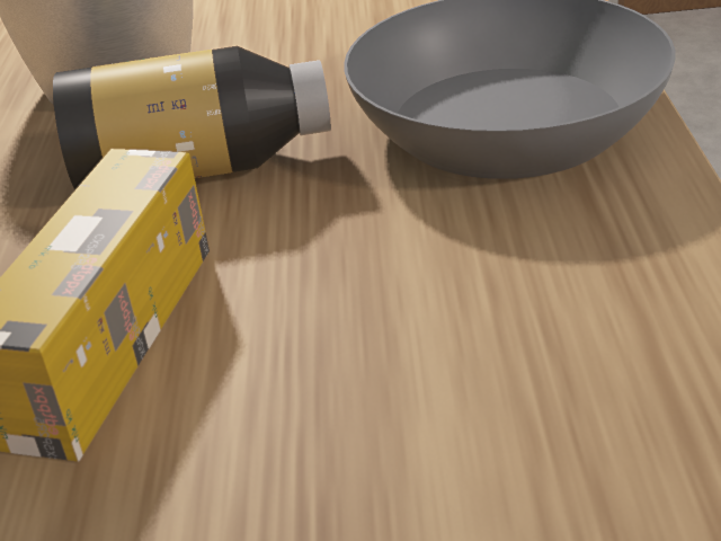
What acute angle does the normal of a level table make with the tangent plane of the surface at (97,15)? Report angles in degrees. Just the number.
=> 7
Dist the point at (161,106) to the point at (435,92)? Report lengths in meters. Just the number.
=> 0.14
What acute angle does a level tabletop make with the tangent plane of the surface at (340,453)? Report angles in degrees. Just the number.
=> 0
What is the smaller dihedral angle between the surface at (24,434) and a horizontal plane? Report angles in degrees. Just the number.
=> 90
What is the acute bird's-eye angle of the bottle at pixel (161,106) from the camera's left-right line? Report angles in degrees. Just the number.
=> 9
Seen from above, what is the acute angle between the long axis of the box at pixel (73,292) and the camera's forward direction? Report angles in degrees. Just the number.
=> 18
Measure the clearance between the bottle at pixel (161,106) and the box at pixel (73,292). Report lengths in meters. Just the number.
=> 0.03
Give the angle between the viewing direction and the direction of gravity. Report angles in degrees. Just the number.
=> 55
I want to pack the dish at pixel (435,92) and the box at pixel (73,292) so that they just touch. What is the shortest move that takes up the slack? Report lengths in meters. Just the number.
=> 0.08
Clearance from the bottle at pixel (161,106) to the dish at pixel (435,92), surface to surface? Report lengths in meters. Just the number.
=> 0.01
